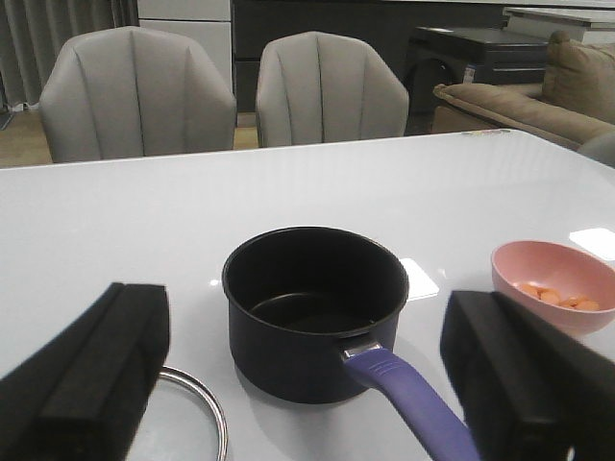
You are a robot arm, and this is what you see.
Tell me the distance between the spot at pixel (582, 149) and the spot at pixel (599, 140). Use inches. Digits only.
1.5
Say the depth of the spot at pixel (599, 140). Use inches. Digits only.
41.4
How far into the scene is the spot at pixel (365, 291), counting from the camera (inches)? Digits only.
19.2
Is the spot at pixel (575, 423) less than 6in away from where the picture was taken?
yes
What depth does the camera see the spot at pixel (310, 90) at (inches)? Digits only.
55.5
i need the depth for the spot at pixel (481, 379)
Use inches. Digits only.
3.4
